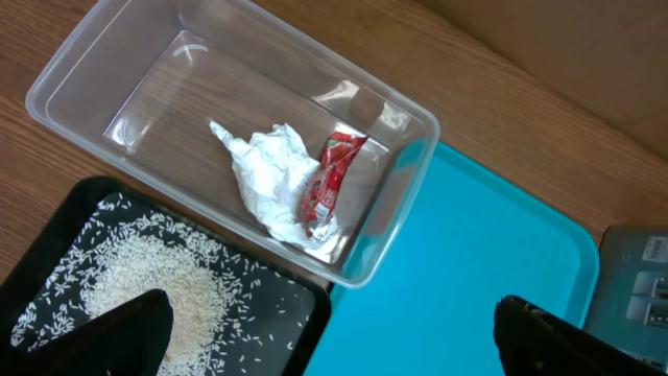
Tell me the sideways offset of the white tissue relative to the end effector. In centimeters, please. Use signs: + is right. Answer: -6.2
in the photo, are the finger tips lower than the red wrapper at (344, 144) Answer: yes
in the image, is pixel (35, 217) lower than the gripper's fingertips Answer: no
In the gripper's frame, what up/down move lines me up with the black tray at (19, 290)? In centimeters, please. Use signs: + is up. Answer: -15.1
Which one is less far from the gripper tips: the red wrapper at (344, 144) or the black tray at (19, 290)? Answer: red wrapper
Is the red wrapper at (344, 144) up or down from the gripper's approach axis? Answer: down
